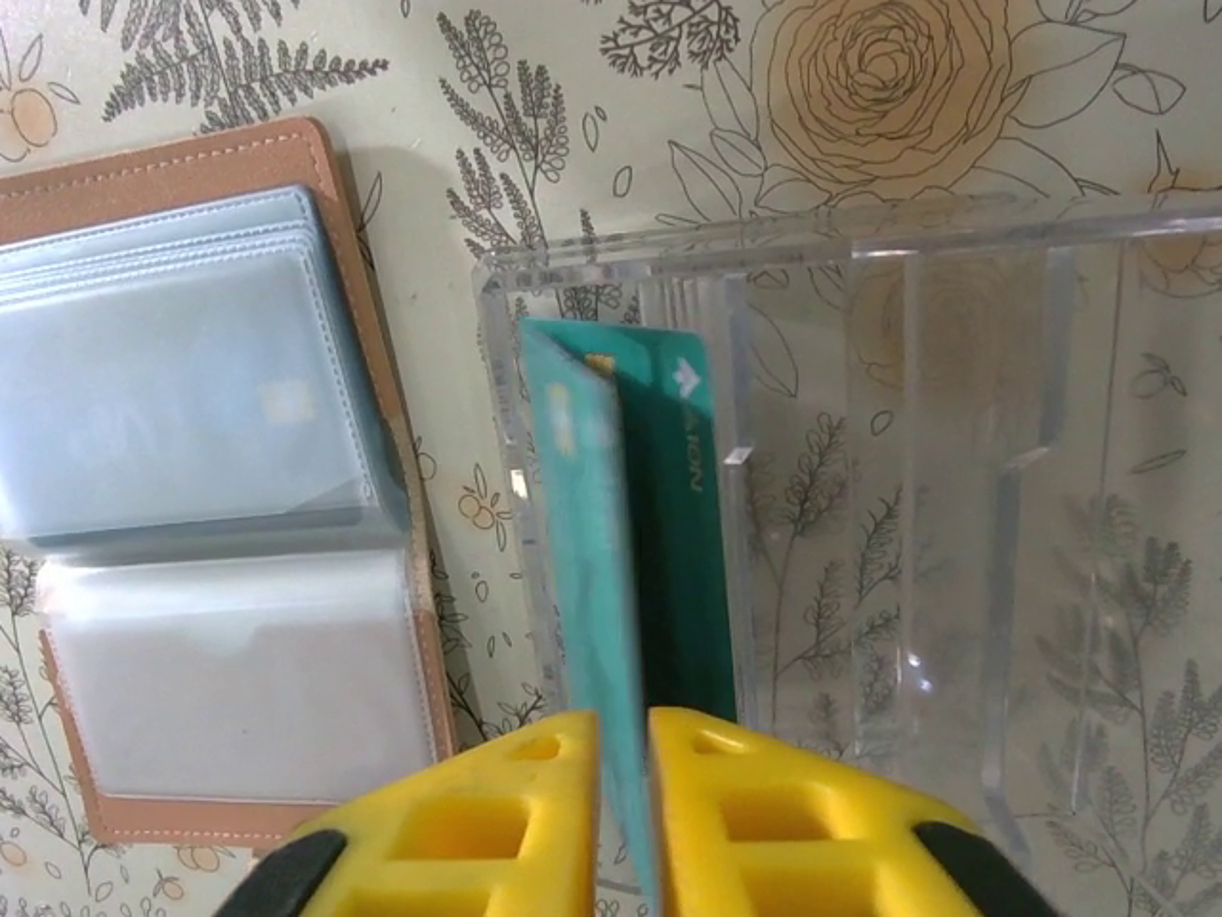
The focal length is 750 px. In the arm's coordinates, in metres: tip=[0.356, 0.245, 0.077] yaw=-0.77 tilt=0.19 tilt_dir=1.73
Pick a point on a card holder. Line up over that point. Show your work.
Card holder: pixel (191, 495)
Going straight down, the gripper lands at: (668, 532)
Offset right in the picture ≈ -0.099 m
Offset up in the picture ≈ 0.007 m
Picture right, in the arm's axes = (cos(yaw), sin(yaw)) = (cos(-0.77), sin(-0.77)) = (0.718, -0.696)
Picture up, in the arm's axes = (-sin(yaw), cos(yaw)) = (0.696, 0.718)
Move = offset right * picture right + offset up * picture up = -0.099 * (0.718, -0.696) + 0.007 * (0.696, 0.718) = (-0.066, 0.074) m
New position = tip + move = (0.356, 0.245) + (-0.066, 0.074) = (0.290, 0.319) m
Distance to move = sqrt((-0.066)^2 + 0.074^2) = 0.099 m
Lined up before the move (within 0.02 m)? 0.099 >= 0.02, so no
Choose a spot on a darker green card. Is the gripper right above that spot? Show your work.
Darker green card: pixel (688, 535)
Going straight down, the gripper lands at: (668, 532)
Offset right in the picture ≈ 0.007 m
Offset up in the picture ≈ 0.020 m
Picture right, in the arm's axes = (cos(yaw), sin(yaw)) = (cos(-0.77), sin(-0.77)) = (0.718, -0.696)
Picture up, in the arm's axes = (-sin(yaw), cos(yaw)) = (0.696, 0.718)
Move = offset right * picture right + offset up * picture up = 0.007 * (0.718, -0.696) + 0.020 * (0.696, 0.718) = (0.019, 0.009) m
New position = tip + move = (0.356, 0.245) + (0.019, 0.009) = (0.375, 0.254) m
Distance to move = sqrt(0.019^2 + 0.009^2) = 0.021 m
Lined up (within 0.02 m)? 0.021 >= 0.02, so no
